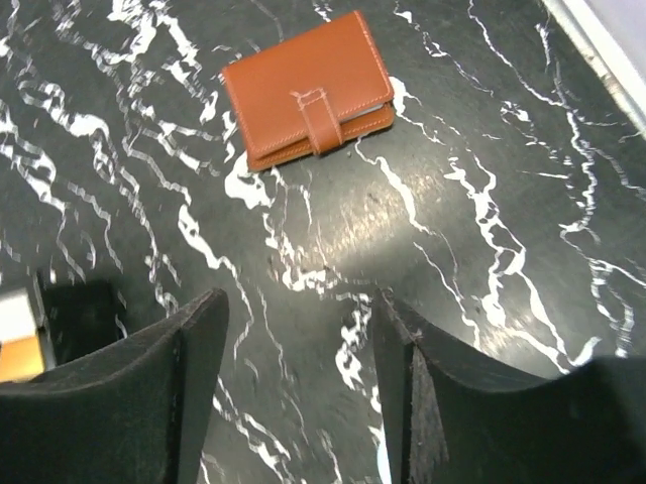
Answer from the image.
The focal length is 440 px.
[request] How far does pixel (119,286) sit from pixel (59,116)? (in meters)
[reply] 0.14 meters.
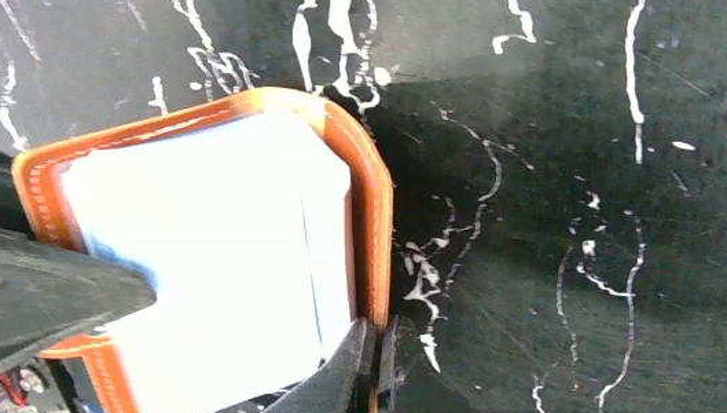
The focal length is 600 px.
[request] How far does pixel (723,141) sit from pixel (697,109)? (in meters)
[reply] 0.01 meters.
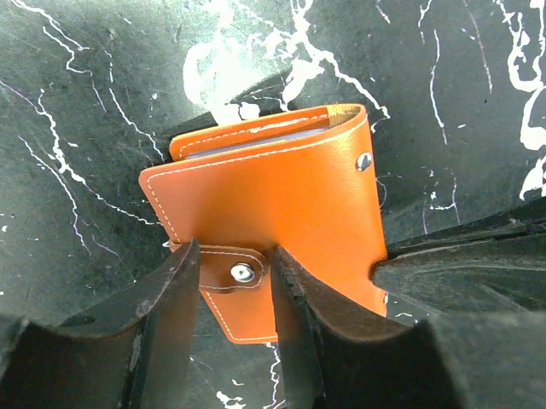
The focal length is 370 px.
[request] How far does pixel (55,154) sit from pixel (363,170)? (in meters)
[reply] 0.11 meters.
